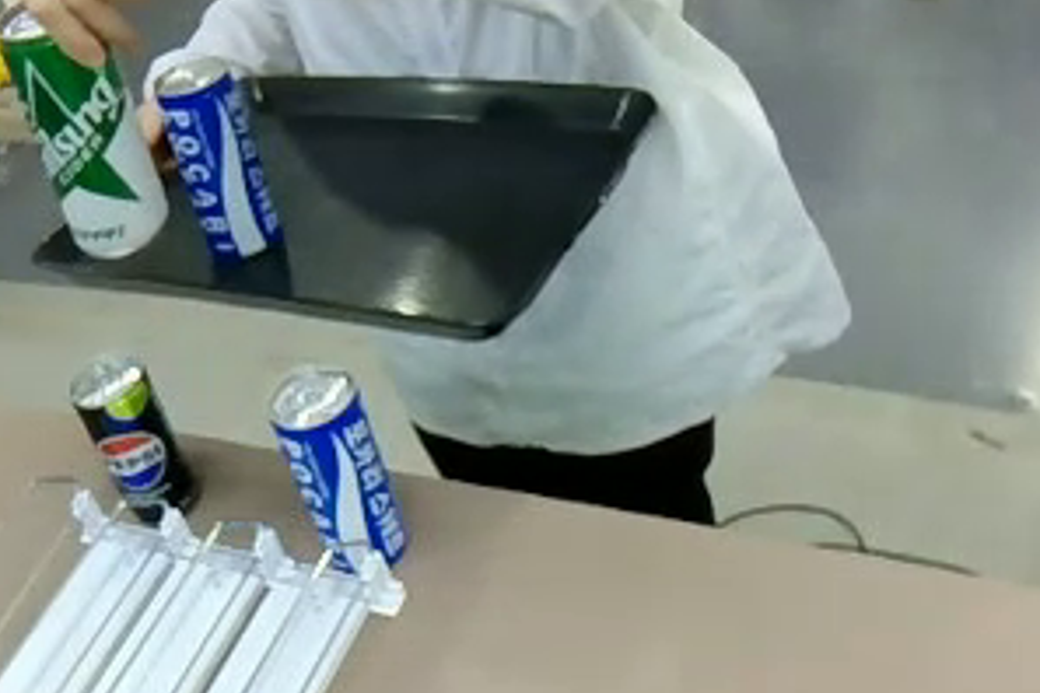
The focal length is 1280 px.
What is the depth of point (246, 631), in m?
0.759
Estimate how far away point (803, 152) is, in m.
2.432
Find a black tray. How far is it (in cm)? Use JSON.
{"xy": [439, 201], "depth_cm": 81.3}
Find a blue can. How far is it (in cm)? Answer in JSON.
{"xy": [327, 446], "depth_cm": 70.3}
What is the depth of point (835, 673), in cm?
65.0
